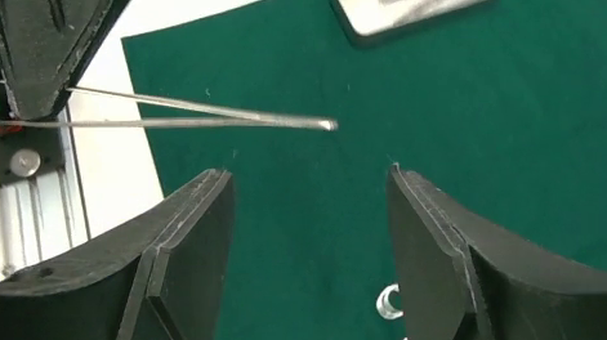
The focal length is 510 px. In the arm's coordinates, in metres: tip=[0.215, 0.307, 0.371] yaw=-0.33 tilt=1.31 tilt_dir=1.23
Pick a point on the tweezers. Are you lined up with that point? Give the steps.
Tweezers: pixel (228, 117)
Where the gripper would land, going straight down: (292, 295)
Gap right in the image ~ -0.071 m
Gap up in the image ~ 0.183 m
Image right, in the arm's axes = (cos(yaw), sin(yaw)) = (cos(-0.33), sin(-0.33)) = (0.946, -0.324)
Image up, in the arm's axes = (-sin(yaw), cos(yaw)) = (0.324, 0.946)
Move = gap right * image right + gap up * image up = -0.071 * (0.946, -0.324) + 0.183 * (0.324, 0.946) = (-0.008, 0.196) m
Goal = tip + move = (0.215, 0.307) + (-0.008, 0.196) = (0.207, 0.503) m
Length of the move = sqrt((-0.008)**2 + 0.196**2) = 0.196 m
Lined up (within 0.02 m)? 0.196 >= 0.02, so no
